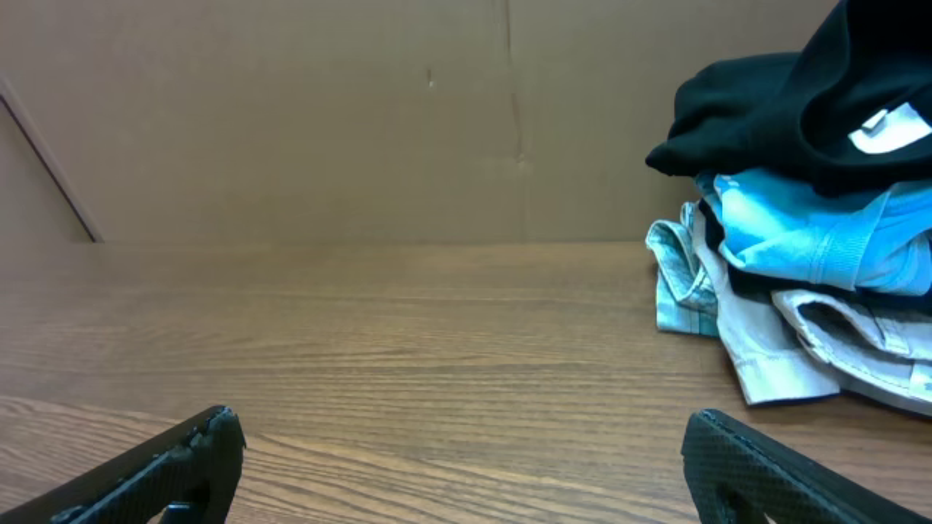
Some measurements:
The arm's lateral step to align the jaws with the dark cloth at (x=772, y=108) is 20 cm right.
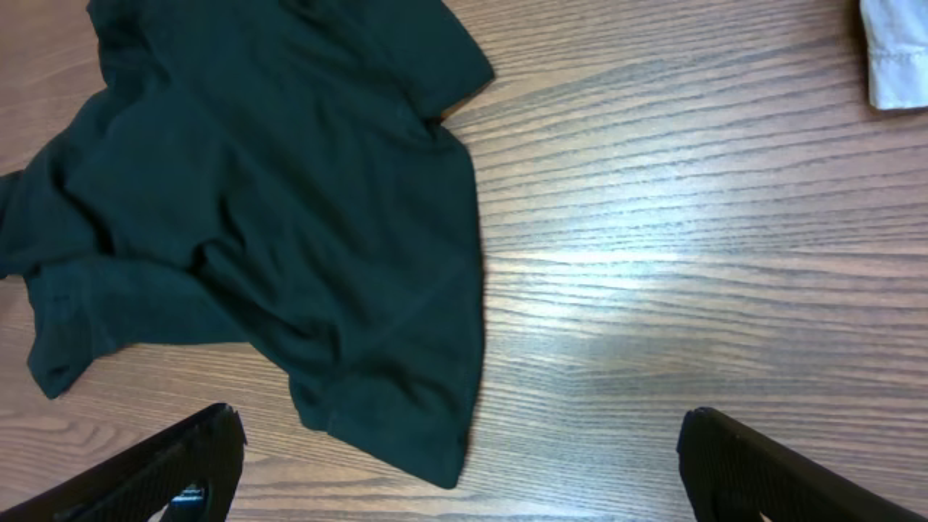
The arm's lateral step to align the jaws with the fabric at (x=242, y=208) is 18 cm left.
